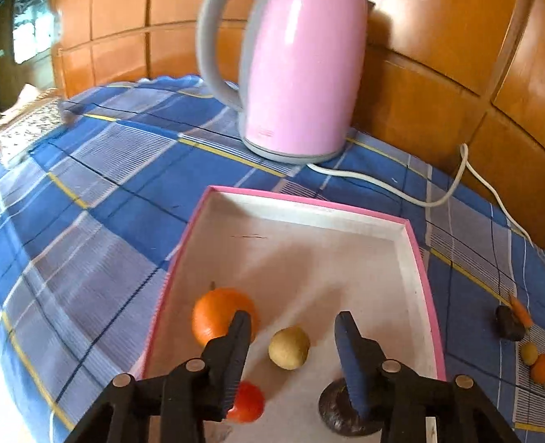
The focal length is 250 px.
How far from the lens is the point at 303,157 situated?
0.293m

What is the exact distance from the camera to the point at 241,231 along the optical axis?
0.712 ft

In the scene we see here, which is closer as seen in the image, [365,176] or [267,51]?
[267,51]

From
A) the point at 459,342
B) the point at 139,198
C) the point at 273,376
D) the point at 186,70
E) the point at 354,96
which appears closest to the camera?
the point at 273,376

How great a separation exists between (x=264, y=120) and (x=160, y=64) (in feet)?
1.644

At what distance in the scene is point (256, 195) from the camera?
0.217 m

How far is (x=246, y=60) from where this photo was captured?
0.780ft

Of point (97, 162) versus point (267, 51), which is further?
point (97, 162)

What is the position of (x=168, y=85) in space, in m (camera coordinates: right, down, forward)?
(-0.249, -0.328, 0.502)

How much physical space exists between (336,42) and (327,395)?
0.300 m

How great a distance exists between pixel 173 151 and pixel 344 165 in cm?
22.2

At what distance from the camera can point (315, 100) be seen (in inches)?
9.76

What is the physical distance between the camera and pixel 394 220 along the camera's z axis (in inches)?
8.39

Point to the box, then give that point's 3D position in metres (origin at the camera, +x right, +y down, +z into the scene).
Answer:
[413,248], at (0.122, 0.021, 0.194)

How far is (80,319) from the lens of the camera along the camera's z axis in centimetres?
14.4

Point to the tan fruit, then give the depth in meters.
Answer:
[288,347], 0.131 meters

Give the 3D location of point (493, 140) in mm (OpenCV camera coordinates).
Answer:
(366, -154, 290)

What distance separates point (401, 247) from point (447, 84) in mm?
306

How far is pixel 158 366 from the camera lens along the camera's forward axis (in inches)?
4.87
